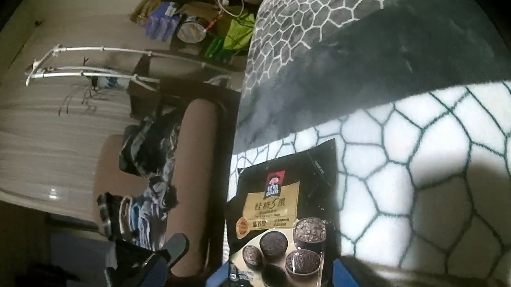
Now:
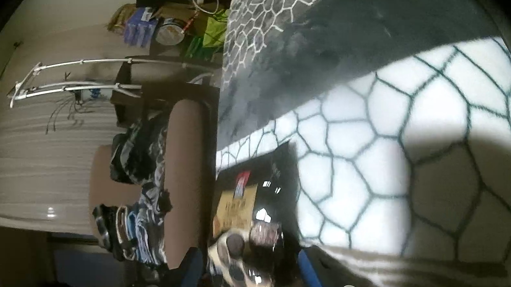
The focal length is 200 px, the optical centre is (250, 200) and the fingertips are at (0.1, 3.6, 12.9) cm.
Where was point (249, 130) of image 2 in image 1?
[269, 139]
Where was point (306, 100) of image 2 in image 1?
[327, 120]
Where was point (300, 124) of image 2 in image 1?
[319, 141]
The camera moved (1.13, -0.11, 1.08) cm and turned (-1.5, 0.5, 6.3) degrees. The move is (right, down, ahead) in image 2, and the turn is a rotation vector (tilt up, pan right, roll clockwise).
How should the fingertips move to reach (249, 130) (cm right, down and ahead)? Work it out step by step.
Same point in image 1: (269, 139)
Lens distortion: small
Without the rotation = (269, 139) rotated by (1.5, -0.5, -6.3) degrees = (260, 132)
Parallax in x = 260 - 249 = 11 px
Pixels from centre = 260 - 250 = 10 px
Depth = (focal length · move right - pixels from centre · move ahead) / parallax = (200 · 1.13 - 10 · 1.08) / 11 = (226 - 10.8) / 11 = 215.2 / 11 = 19.6 cm
Right of the camera ≈ 0.0 cm
Down from the camera ≈ -7.1 cm
From the fingertips = (right, down, depth) - fingertips = (0.0, -7.1, 19.6) - (0.1, 3.6, 12.9) = (-0.1, -10.7, 6.7) cm
Between the fingers? no
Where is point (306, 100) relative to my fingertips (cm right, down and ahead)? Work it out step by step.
Same point in image 1: (327, 120)
Lens distortion: too large to triangulate
Estimated depth ≈ 12.5 cm
Right of the camera ≈ 4.0 cm
Down from the camera ≈ -7.0 cm
From the fingertips = (right, down, depth) - fingertips = (4.0, -7.0, 12.5) - (0.1, 3.6, 12.9) = (3.9, -10.6, -0.4) cm
Between the fingers? no
